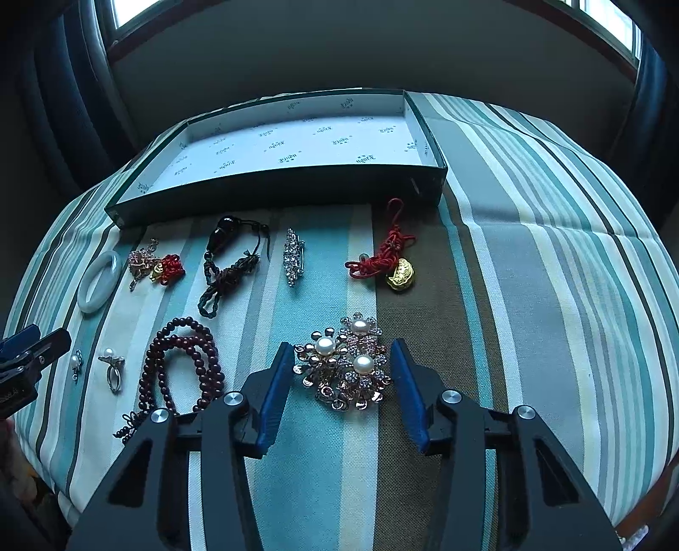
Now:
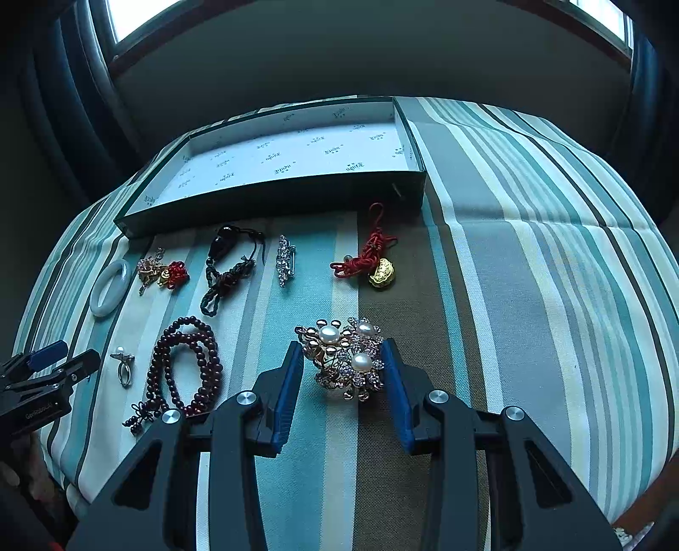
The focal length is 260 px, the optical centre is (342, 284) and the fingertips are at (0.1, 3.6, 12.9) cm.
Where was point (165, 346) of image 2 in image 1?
[158, 351]
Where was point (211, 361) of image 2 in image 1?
[211, 369]
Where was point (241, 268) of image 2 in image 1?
[244, 264]
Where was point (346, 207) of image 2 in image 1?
[359, 202]
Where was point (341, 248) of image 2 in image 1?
[355, 246]
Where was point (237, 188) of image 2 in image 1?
[237, 176]
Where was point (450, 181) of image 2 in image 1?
[465, 180]
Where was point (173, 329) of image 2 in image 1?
[167, 331]
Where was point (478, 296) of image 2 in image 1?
[499, 301]
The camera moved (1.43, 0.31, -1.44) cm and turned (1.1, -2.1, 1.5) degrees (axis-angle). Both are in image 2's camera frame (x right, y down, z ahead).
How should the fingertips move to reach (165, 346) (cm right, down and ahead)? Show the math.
Match in image 1: (158, 351)
Lens distortion: too large to triangulate
Depth by eye ≈ 13.9 cm
Right of the camera ≈ -11.7 cm
Down from the camera ≈ 4.2 cm
From the fingertips = (right, down, depth) − fingertips = (-11.7, 4.2, 13.9) − (0.1, 3.6, 12.9) = (-11.8, 0.6, 1.0) cm
Would closing now pinch that exact spot? no
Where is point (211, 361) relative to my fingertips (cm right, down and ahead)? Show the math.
Match in image 1: (211, 369)
Lens distortion: large, but it mostly cancels out here
Corrected for the turn = (211, 369) rotated by (-1.1, 2.1, -1.5) degrees = (224, 376)
Disparity in y = 376 − 361 = 15 px
Pixels from centre = 376 − 284 = 92 px
Depth = (focal length × move down − pixels from centre × move ahead) / disparity = (260 × 0.31 − 92 × (-1.44)) / 15 = (80.6 − (-132.48)) / 15 = 213.08 / 15 = 14.2 cm
Right of the camera ≈ -8.1 cm
Down from the camera ≈ 4.8 cm
From the fingertips = (right, down, depth) − fingertips = (-8.1, 4.8, 14.2) − (0.1, 3.6, 12.9) = (-8.2, 1.2, 1.3) cm
Would closing now pinch that exact spot? no
